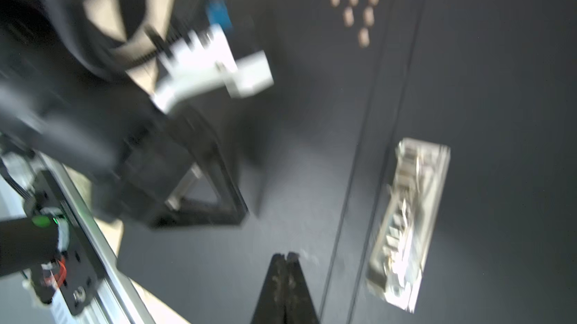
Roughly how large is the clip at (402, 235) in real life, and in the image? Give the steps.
Actual size: about 10.7 cm
Endpoints: (387, 302), (425, 141)
Apparent size = sqrt((425 - 387)^2 + (302 - 141)^2) = 165 px
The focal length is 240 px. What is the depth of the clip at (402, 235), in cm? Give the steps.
Distance from the camera = focal length * actual size / apparent size = 240 * 10.7 / 165 = 15.6 cm
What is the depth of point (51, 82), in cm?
11.1
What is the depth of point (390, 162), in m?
0.166
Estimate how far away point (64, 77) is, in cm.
11.5
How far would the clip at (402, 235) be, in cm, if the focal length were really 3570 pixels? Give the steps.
Distance from the camera = focal length * actual size / apparent size = 3570 * 10.7 / 165 = 231.5 cm
